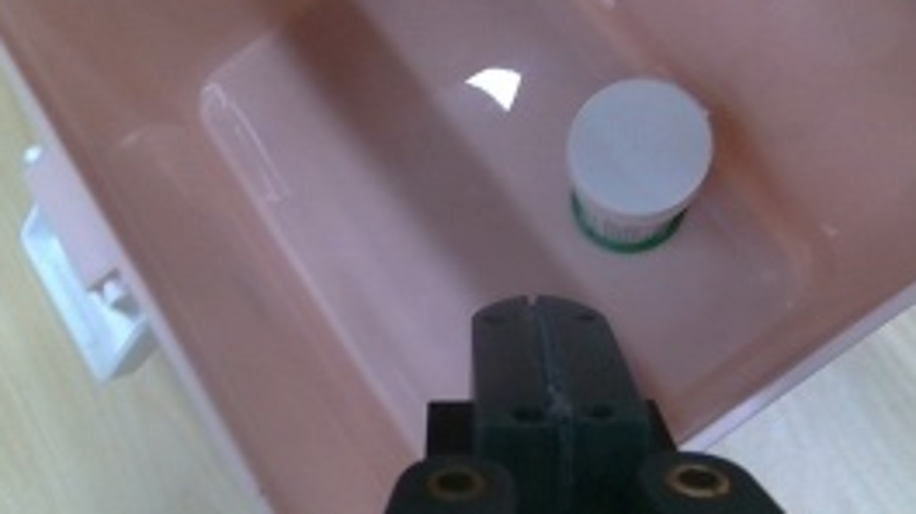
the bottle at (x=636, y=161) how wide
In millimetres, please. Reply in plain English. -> That'd be about 39 mm.
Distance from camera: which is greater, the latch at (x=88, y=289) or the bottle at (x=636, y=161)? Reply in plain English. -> Farther: the bottle
